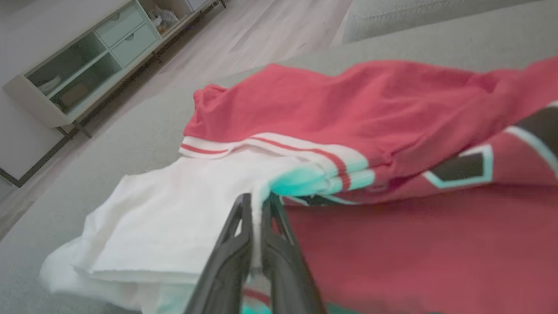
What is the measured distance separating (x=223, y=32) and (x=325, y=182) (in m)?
2.280

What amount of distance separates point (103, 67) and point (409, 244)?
2330mm

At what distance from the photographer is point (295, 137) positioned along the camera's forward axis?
0.495 feet

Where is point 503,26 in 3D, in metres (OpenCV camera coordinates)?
(0.163, -0.095, 0.213)

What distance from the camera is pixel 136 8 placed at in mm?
1960

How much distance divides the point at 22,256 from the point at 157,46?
86.68 inches

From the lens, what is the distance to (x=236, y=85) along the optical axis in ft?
0.673

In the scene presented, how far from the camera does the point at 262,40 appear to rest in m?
1.633

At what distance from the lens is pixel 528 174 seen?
0.325 ft

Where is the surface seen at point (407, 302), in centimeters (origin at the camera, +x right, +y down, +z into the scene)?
(4.7, 5.3, 9.8)

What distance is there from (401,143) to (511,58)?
0.120 meters

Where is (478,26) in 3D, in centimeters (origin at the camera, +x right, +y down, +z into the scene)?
(15.7, -10.3, 23.1)

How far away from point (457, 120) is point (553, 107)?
0.030m

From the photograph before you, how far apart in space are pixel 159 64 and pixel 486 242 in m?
2.609

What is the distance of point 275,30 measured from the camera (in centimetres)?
165.4

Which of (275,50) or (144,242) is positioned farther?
(275,50)

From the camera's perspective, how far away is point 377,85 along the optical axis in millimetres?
155

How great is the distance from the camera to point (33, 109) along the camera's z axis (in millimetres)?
1612

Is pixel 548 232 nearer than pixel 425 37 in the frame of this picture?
Yes

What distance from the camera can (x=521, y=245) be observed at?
9.8cm

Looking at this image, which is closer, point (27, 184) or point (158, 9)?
point (27, 184)

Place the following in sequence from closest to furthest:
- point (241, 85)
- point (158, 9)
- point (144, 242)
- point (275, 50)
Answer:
point (144, 242) → point (241, 85) → point (275, 50) → point (158, 9)

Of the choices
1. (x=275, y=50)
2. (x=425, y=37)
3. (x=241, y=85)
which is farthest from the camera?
(x=275, y=50)
